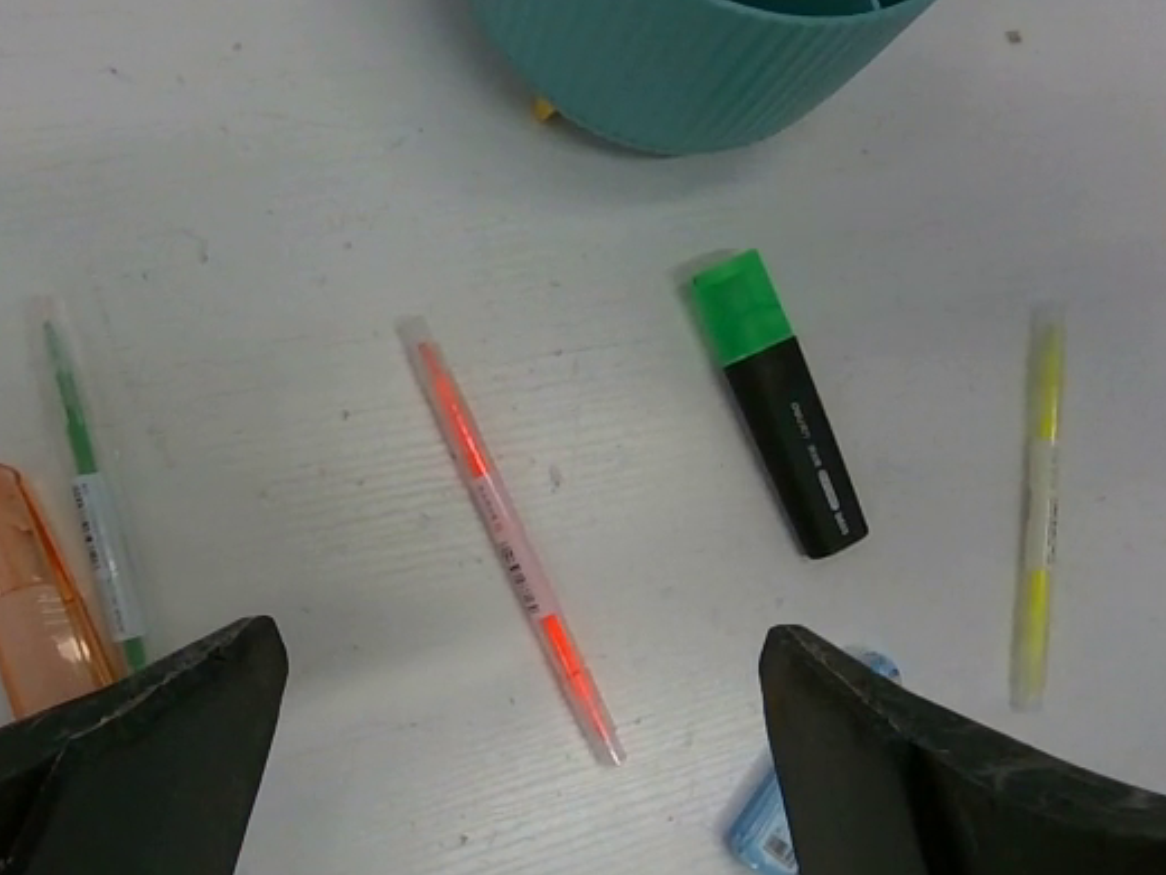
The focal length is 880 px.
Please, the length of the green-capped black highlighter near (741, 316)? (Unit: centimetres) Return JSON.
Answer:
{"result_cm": 10.3}
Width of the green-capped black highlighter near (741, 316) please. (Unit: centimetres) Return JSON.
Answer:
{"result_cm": 2.5}
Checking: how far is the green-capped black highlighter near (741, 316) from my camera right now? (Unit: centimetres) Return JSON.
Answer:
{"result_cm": 28.9}
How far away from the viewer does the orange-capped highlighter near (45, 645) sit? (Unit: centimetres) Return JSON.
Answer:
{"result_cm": 24.1}
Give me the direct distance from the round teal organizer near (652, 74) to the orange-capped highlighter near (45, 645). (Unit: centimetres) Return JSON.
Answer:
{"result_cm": 22.7}
